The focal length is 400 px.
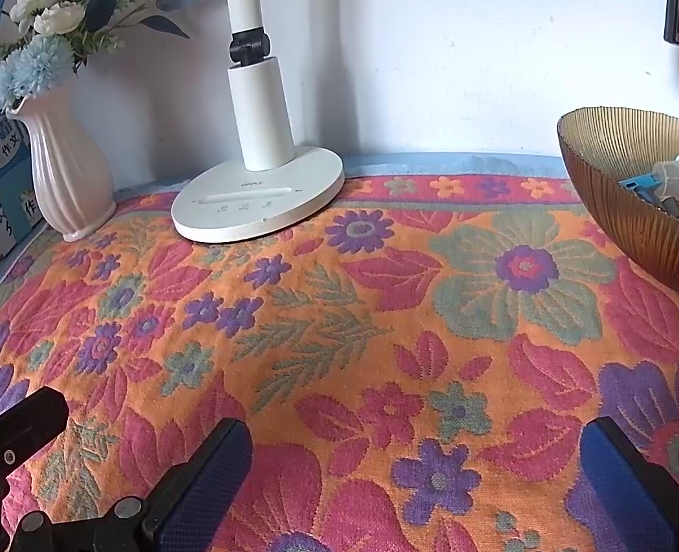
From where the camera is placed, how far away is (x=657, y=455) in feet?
0.360

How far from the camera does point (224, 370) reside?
0.624ft

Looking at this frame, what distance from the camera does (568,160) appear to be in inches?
7.89

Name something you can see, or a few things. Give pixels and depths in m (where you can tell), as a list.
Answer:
- cloth (409, 302): 0.210 m
- amber ribbed glass bowl (668, 244)

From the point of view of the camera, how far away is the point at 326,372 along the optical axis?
0.181 meters

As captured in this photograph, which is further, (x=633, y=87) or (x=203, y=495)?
(x=633, y=87)

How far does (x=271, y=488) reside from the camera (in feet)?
0.451

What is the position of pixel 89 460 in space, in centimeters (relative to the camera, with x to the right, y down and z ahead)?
(-13.0, 8.6, 15.5)

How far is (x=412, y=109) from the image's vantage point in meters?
0.382

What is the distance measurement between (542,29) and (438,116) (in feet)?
0.474

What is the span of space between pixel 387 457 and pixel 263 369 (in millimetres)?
75

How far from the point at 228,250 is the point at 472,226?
172 millimetres

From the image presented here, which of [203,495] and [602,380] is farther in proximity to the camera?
[602,380]

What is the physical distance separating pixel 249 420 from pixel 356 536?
0.070 meters

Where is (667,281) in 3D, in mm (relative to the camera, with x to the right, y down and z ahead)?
(178, 0, 164)

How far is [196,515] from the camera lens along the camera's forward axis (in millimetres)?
76

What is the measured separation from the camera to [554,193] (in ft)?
0.920

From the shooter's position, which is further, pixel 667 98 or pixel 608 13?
pixel 667 98
